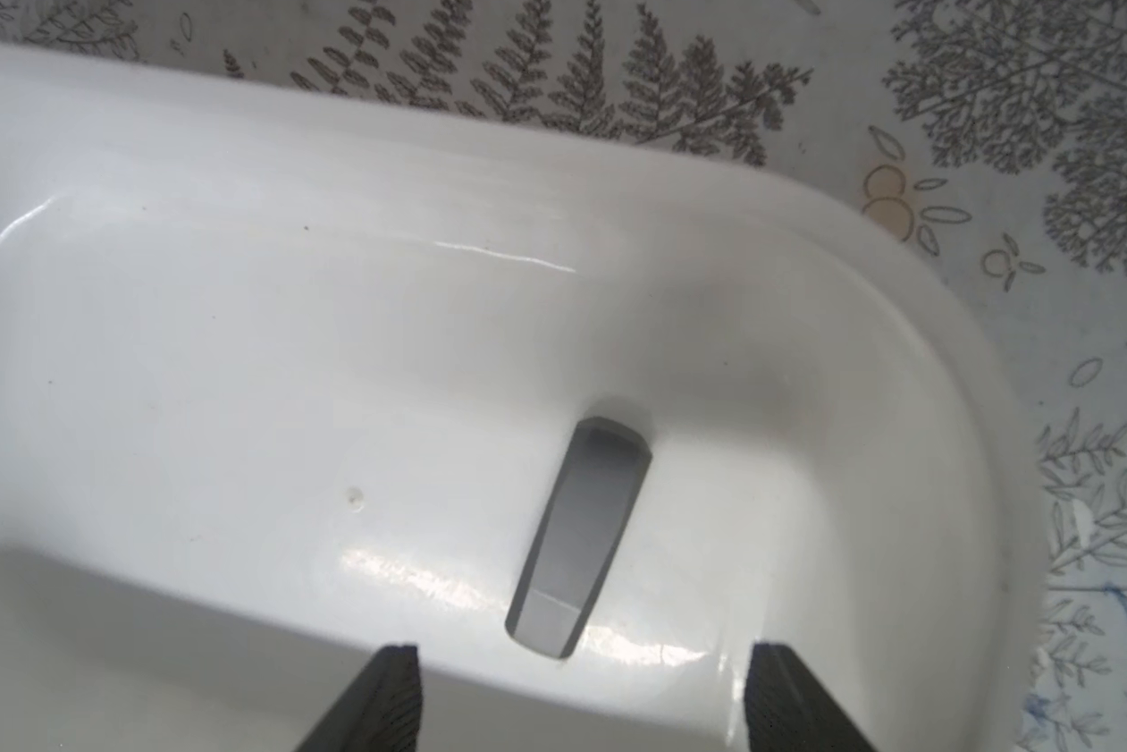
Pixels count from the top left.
What's the end-to-end length of the usb flash drive?
Roughly 5.9 centimetres.
Let's figure out how wide the usb flash drive is.
Roughly 1.9 centimetres.
Give me the range from the camera to the usb flash drive.
Roughly 14.4 centimetres.
